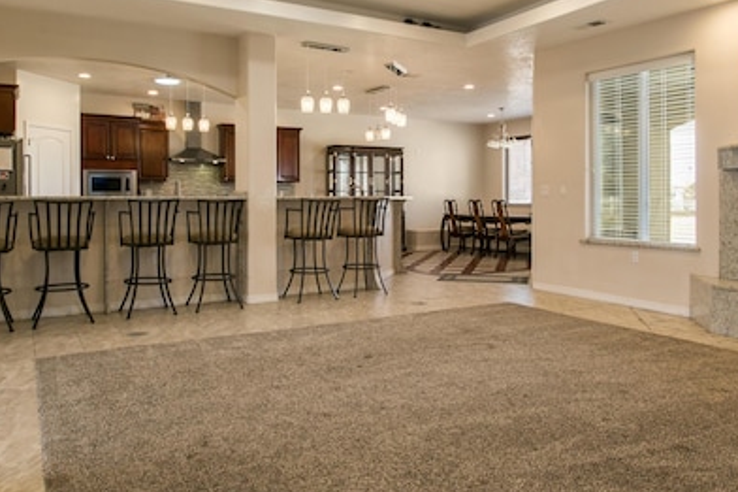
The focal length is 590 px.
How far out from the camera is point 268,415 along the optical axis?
2.85 metres

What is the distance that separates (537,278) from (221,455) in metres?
5.09

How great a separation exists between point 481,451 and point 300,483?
0.74 metres

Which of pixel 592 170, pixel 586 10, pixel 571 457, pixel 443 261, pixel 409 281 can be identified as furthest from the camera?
pixel 443 261

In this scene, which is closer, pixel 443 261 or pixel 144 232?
pixel 144 232

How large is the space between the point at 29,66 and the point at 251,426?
270 inches

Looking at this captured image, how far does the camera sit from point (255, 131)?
5.69m

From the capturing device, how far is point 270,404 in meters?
3.01

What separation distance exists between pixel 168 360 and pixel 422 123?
9.11m

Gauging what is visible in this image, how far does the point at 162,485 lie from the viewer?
217 centimetres

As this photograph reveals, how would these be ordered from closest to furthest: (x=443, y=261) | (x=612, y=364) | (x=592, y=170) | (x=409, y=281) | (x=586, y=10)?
(x=612, y=364), (x=586, y=10), (x=592, y=170), (x=409, y=281), (x=443, y=261)

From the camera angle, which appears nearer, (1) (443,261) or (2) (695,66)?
(2) (695,66)

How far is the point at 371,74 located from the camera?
7837mm

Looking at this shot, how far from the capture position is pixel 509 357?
3.87 meters

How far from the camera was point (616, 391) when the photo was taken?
10.5 ft

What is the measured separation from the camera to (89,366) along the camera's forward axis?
3.66 m

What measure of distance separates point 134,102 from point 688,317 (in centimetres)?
815

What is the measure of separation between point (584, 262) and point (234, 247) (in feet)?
12.0

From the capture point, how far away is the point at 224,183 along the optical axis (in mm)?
10086

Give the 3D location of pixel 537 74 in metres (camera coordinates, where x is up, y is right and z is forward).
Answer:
(1.97, 1.93, 6.61)

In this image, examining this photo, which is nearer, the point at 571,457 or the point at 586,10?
the point at 571,457

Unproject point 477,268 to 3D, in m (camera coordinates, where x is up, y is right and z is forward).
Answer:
(-0.31, 1.60, 8.76)

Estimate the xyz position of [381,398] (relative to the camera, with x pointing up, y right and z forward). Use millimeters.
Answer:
(-773, 62, 3096)
